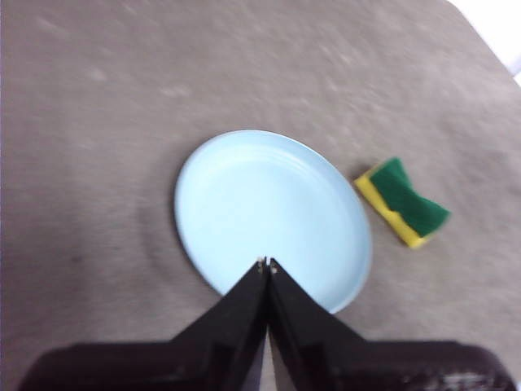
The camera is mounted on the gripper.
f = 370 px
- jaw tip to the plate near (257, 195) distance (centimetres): 24.6
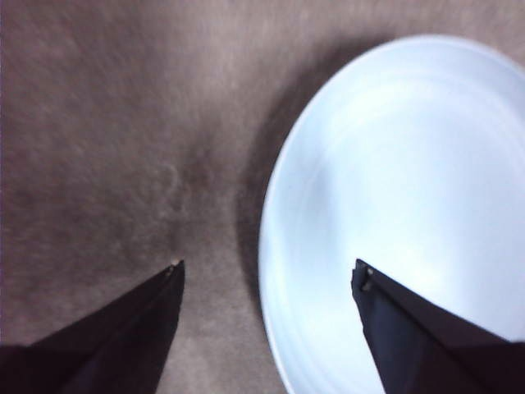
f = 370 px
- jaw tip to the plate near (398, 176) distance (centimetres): 9.0
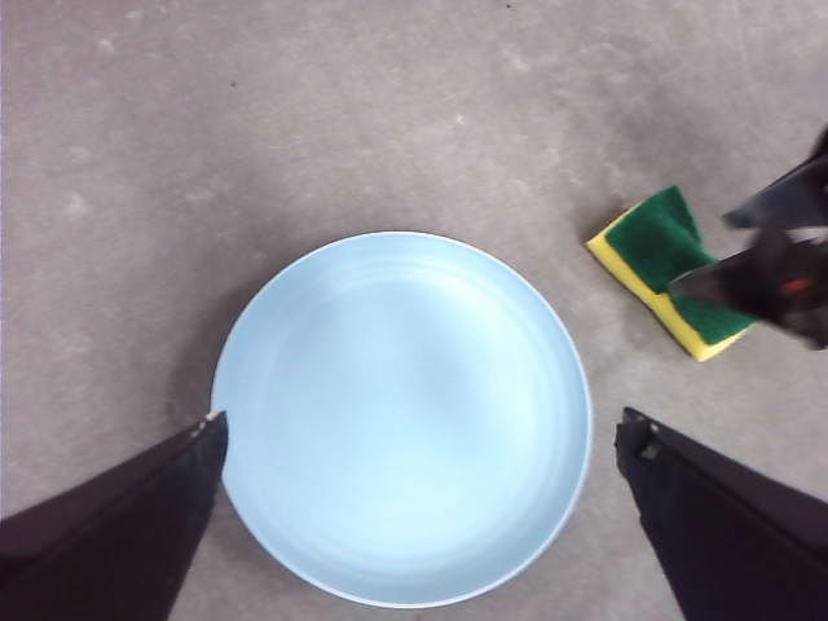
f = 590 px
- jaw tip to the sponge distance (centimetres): 28.4
